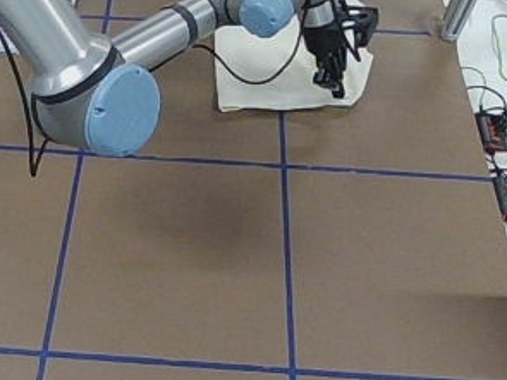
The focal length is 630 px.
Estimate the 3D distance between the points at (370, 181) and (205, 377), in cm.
50.3
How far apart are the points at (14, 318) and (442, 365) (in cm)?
70.0
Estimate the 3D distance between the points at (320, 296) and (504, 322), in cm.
30.3
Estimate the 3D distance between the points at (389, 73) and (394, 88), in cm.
4.8
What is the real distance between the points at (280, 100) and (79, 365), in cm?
66.3
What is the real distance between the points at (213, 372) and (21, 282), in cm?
36.1
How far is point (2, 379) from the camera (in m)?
1.004
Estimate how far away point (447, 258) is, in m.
1.126
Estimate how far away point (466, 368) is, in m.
1.012
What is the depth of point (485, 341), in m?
1.038
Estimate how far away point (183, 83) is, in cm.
136.6
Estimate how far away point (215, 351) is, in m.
1.029
